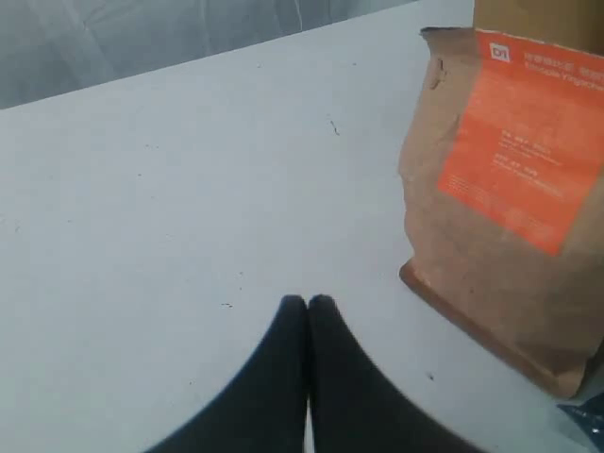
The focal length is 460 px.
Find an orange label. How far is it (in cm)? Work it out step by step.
Pixel: (525, 160)
Endpoints: (506, 228), (553, 45)
Span in pixels = √((553 − 506)² + (228 − 45)²) = 189 px
Physical span ≈ 8.7 cm
Distance from the camera = focal length × physical span ÷ span in pixels = 460 × 8.7 ÷ 189 = 21.2 cm
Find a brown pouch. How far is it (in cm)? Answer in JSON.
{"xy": [502, 156], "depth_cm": 22.4}
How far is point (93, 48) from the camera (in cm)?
72.8
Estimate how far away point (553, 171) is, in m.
0.205
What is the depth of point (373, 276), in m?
0.344
